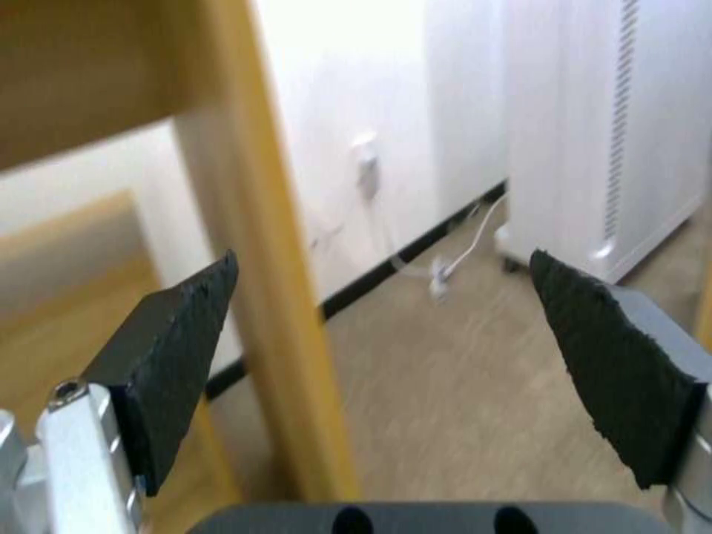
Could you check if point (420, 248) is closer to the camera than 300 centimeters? Yes.
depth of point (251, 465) Roughly 82.7 centimeters from the viewpoint.
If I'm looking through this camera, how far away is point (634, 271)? About 97.3 centimeters from the camera.
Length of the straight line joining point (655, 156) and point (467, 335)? ~55.1 centimeters
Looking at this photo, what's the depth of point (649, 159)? Point (649, 159) sits about 84.8 centimeters away.
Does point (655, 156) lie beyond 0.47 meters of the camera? Yes.
